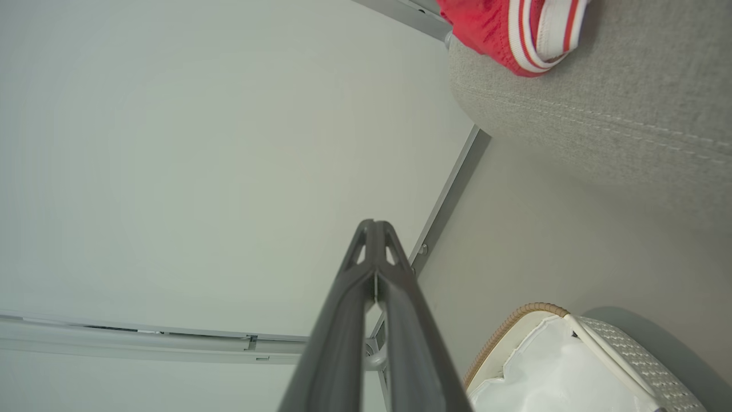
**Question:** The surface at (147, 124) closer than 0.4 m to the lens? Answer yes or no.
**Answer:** No

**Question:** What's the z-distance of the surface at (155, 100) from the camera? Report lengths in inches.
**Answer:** 21.5 in

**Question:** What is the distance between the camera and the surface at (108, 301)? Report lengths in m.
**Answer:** 0.751 m

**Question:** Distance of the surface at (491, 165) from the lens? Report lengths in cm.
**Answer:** 76.5 cm

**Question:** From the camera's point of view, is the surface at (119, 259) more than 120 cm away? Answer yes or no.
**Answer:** No

